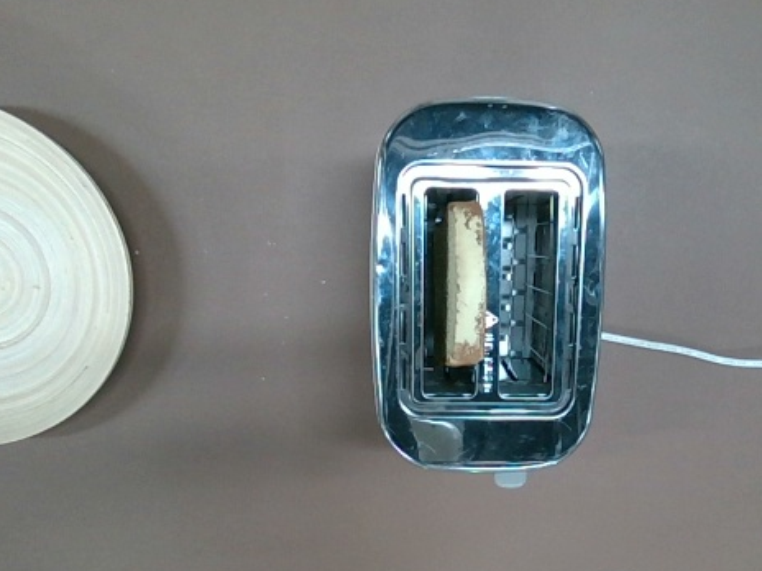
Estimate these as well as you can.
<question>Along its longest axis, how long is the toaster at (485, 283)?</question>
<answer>24.4cm</answer>
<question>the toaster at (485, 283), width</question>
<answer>15.3cm</answer>
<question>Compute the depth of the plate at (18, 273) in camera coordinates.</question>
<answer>57.1cm</answer>
